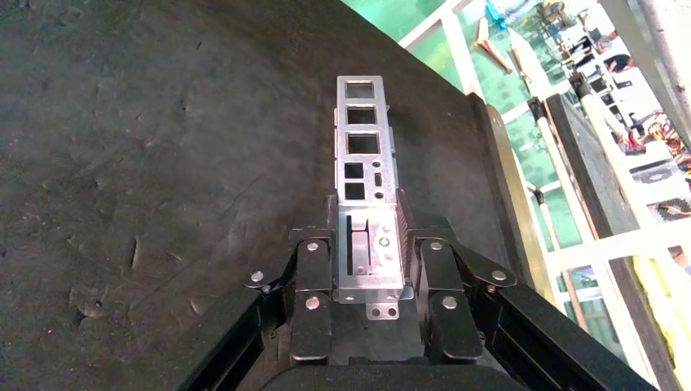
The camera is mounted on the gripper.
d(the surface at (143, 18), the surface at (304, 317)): 13.5 centimeters
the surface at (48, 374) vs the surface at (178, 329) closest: the surface at (48, 374)
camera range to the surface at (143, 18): 14.1 centimeters
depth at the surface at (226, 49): 16.5 centimeters
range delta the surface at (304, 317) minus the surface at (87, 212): -2.0 centimeters
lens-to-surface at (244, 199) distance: 15.0 centimeters
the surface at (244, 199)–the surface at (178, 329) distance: 5.5 centimeters
